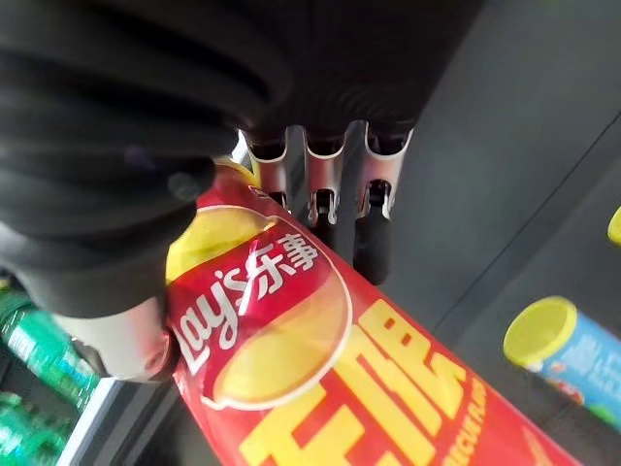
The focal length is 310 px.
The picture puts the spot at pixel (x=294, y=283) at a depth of 3.4in.
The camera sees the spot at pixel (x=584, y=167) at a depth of 15.3in.
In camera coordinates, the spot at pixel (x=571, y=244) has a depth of 15.9in.
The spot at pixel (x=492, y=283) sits 17.1in from the camera.
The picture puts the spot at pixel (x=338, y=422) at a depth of 2.7in.
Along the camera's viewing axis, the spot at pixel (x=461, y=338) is 18.0in out.
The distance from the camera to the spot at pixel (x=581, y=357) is 10.0in.
